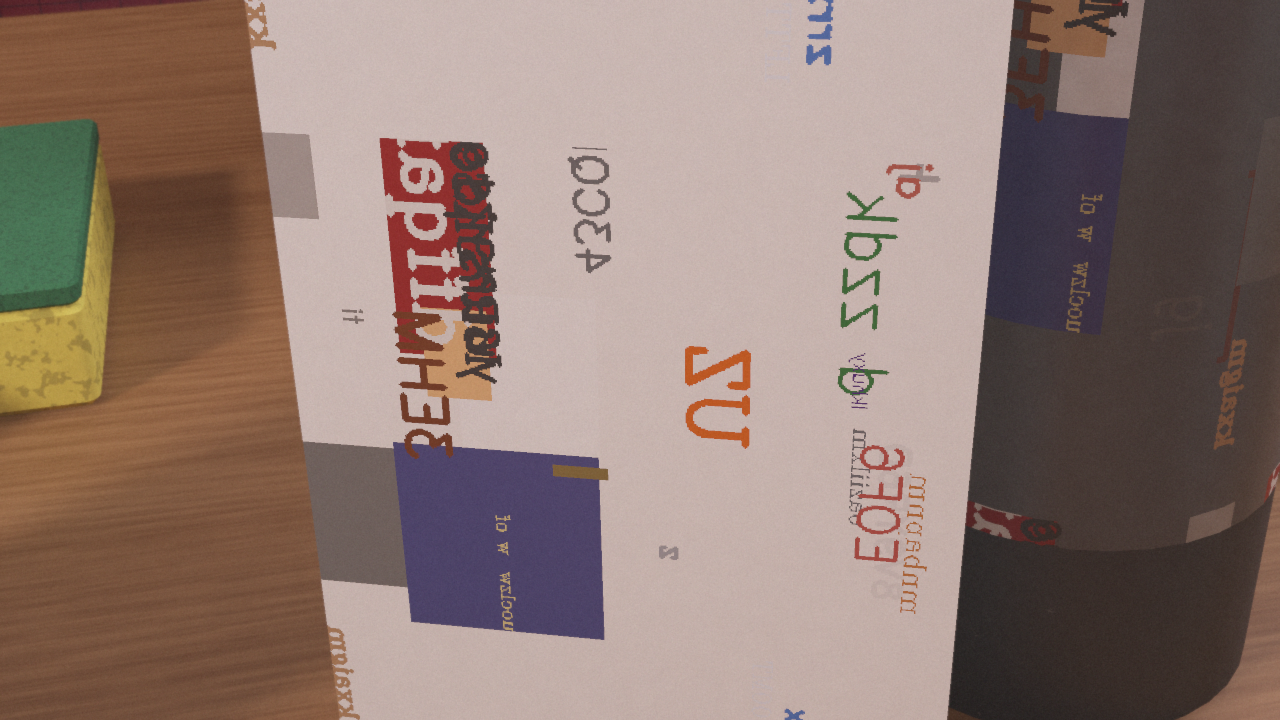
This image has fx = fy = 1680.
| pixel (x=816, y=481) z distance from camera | 9.0 inches |
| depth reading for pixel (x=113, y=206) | 20.2 inches |
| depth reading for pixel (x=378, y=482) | 9.5 inches |
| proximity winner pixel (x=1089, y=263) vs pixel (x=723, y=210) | Pixel (x=723, y=210) |
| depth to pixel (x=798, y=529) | 9.2 inches |
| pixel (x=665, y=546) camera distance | 9.4 inches |
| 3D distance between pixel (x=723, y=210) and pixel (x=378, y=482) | 2.6 inches |
